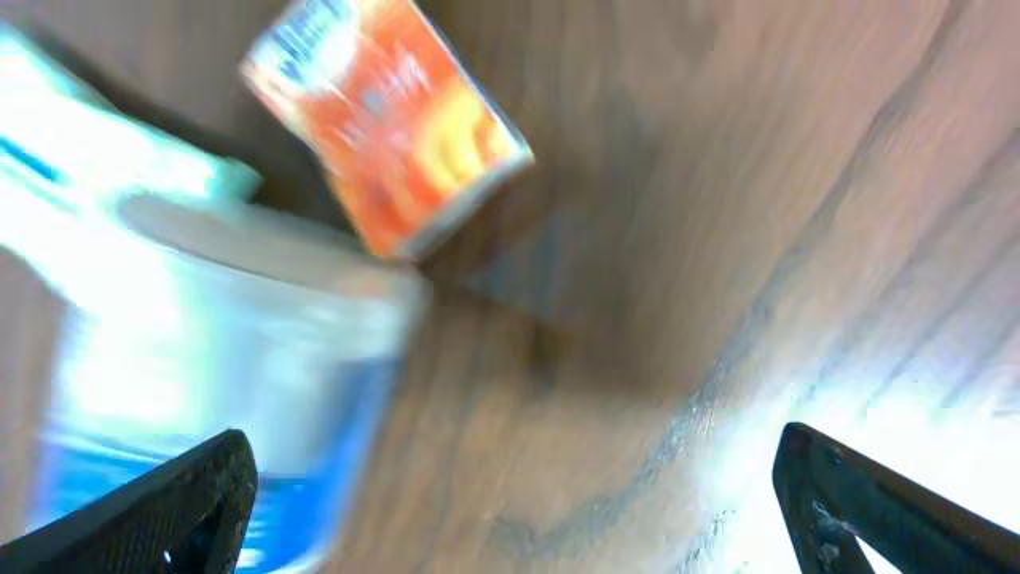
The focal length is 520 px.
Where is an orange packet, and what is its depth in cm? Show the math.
Position in the image: (353, 70)
Opposite edges: (320, 159), (452, 53)
Apparent size = √((452 - 320)² + (159 - 53)²) = 169 px
Physical size ≈ 4.9 cm
Depth = focal length · physical size / apparent size = 520 · 4.9 / 169 = 15.1 cm
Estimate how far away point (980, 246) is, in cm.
12.9
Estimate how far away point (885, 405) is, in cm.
13.6
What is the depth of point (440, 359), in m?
0.169
